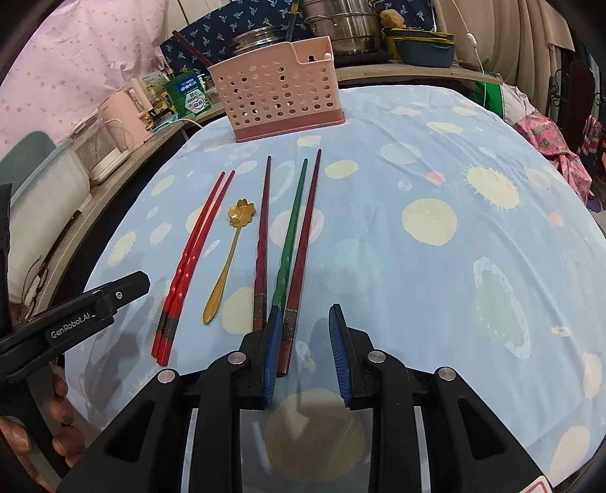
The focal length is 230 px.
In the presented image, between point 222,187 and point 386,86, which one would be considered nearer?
point 222,187

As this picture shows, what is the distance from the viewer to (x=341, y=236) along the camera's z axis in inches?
6.71

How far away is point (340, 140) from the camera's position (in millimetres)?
266

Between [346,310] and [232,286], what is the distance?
3.33 inches

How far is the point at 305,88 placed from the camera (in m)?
0.28

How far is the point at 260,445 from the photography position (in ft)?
0.30

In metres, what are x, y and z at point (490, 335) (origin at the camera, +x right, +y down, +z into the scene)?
(0.107, 0.046, 0.098)

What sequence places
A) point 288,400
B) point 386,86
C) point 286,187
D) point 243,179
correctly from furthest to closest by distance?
point 386,86 → point 243,179 → point 286,187 → point 288,400

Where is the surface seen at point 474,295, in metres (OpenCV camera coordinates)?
(0.104, 0.025, 0.115)

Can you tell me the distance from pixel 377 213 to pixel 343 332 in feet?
0.37

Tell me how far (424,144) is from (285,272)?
0.707ft

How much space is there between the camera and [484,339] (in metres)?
0.10

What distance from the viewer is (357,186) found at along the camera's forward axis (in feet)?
0.66

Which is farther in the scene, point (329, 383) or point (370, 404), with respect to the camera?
point (329, 383)

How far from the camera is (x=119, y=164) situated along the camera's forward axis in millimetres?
502

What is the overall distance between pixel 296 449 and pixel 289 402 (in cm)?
2.7

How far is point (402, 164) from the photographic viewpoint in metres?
0.21

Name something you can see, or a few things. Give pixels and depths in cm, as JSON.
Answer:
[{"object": "gold flower-bowl spoon", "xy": [227, 261], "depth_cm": 18.5}, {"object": "green chopstick", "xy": [291, 235], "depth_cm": 18.3}, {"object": "pink perforated utensil holder", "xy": [278, 94], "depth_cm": 28.4}]
